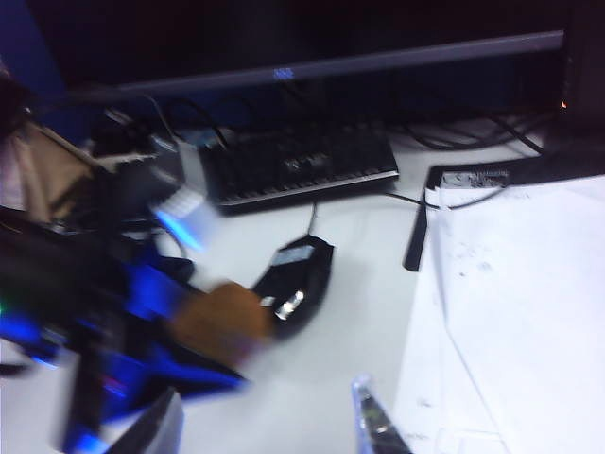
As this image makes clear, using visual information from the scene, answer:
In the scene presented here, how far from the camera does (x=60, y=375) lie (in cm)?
37.9

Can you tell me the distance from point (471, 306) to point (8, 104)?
34.3 cm

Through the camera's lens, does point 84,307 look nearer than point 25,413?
Yes

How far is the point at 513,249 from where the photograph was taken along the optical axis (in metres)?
0.41

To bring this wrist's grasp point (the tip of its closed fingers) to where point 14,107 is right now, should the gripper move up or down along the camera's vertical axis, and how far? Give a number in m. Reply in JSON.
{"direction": "up", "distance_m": 0.088}

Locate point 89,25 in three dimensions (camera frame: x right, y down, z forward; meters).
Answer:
(-0.266, -0.244, 0.525)

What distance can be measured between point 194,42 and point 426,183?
1.086 feet

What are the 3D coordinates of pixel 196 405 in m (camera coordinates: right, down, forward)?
(-0.086, 0.139, 0.333)

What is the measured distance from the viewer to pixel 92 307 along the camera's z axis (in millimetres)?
205

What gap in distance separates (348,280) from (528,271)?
0.16 m

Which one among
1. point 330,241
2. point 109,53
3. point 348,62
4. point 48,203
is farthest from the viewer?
point 48,203

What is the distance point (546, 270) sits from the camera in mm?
382

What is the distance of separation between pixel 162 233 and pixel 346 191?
0.773 ft

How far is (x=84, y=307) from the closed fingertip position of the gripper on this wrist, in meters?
0.14

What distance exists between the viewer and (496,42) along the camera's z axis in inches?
18.78

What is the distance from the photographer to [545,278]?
37.5 cm

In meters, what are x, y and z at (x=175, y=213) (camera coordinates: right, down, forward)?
(-0.059, -0.005, 0.191)

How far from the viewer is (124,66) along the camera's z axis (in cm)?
55.1

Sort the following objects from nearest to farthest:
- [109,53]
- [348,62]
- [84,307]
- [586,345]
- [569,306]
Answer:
1. [84,307]
2. [586,345]
3. [569,306]
4. [348,62]
5. [109,53]

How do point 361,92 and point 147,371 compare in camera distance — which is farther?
point 361,92

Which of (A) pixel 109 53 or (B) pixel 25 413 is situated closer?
(B) pixel 25 413

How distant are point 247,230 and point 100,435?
0.35 meters

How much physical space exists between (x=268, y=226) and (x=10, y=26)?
16.98 inches

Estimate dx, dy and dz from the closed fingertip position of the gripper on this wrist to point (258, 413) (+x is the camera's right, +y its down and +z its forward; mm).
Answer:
(-28, 102, 222)

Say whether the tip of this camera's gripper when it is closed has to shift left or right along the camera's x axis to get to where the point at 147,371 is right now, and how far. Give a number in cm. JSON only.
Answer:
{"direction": "left", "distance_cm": 6.8}

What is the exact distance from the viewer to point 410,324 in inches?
14.20

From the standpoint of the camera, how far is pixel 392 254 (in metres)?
0.44
